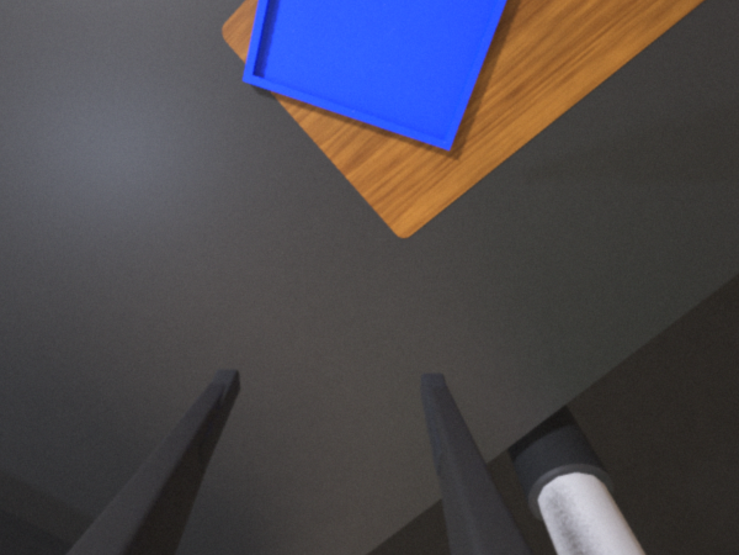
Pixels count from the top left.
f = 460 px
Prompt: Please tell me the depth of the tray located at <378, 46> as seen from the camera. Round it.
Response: 33 cm

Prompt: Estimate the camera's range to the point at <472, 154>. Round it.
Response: 36 cm

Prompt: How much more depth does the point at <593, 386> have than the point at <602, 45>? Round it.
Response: 107 cm

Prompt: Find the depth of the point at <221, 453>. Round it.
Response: 48 cm

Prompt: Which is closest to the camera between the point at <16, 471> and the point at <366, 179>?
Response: The point at <366, 179>

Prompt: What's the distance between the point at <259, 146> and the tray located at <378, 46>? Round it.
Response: 12 cm

